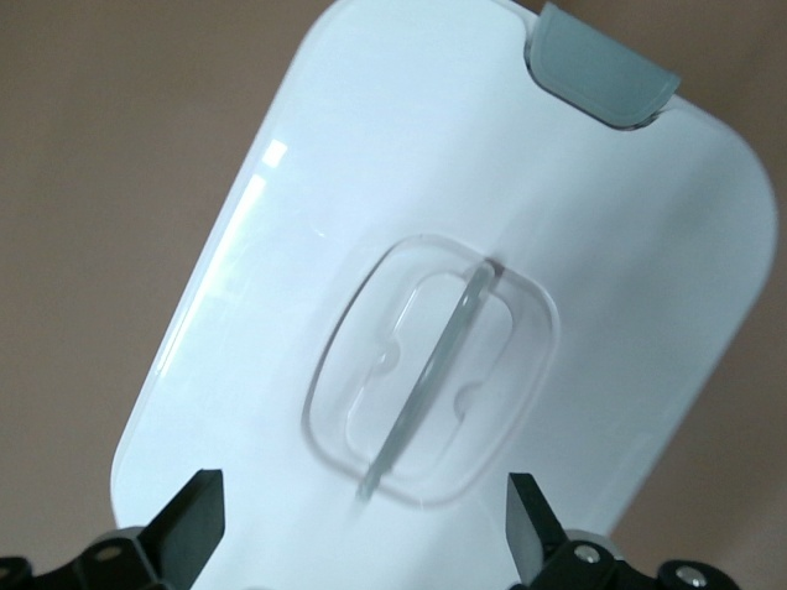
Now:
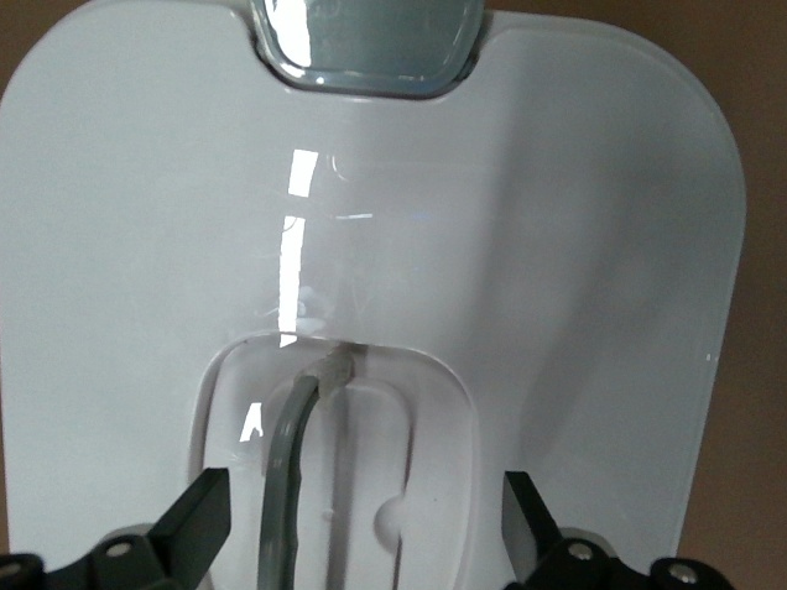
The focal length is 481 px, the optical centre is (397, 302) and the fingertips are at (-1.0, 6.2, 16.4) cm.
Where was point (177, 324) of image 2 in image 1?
[385, 204]
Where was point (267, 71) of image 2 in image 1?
[526, 68]
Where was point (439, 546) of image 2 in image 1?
[490, 427]
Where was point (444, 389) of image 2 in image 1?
[540, 318]
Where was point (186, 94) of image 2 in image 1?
[466, 59]
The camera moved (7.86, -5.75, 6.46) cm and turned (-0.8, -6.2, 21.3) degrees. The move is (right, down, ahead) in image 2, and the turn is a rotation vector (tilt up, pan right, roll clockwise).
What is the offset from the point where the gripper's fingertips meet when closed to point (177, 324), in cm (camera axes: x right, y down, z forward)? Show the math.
Match in image 1: (385, 204)
Lens distortion: small
With the camera's turn undone = (385, 204) rotated by (0.8, 6.2, -21.3) degrees = (400, 199)
Disparity in x = 400 - 177 = 223 px
Pixels from centre = 400 - 397 = 3 px
Depth = (focal length * move right - pixels from centre * move ahead) / disparity = (481 * 7.86 - 3 * 6.46) / 223 = (3780.66 - 19.38) / 223 = 3761.28 / 223 = 16.9 cm
Right of the camera = (x - centre x) * depth / focal length = (177 - 397) * 16.9 / 481 = -7.7 cm
Down from the camera = (y - centre y) * depth / focal length = (324 - 302) * 16.9 / 481 = 0.8 cm
From the fingertips = (right, down, depth) - fingertips = (-7.7, 0.8, 16.9) - (-1.0, 6.2, 16.4) = (-6.7, -5.4, 0.5) cm
Is that point where the fingertips would close? no
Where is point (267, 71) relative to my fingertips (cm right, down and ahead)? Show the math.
Match in image 1: (526, 68)
Lens distortion: small
With the camera's turn undone = (526, 68) rotated by (0.8, 6.2, -21.3) degrees = (484, 12)
Disparity in x = 484 - 267 = 217 px
Pixels from centre = 484 - 397 = 87 px
Depth = (focal length * move right - pixels from centre * move ahead) / disparity = (481 * 7.86 - 87 * 6.46) / 217 = (3780.66 - 562.02) / 217 = 3218.64 / 217 = 14.8 cm
Right of the camera = (x - centre x) * depth / focal length = (267 - 397) * 14.8 / 481 = -4.0 cm
Down from the camera = (y - centre y) * depth / focal length = (71 - 302) * 14.8 / 481 = -7.1 cm
From the fingertips = (right, down, depth) - fingertips = (-4.0, -7.1, 14.8) - (-1.0, 6.2, 16.4) = (-3.0, -13.3, -1.6) cm
Is that point where the fingertips would close? no
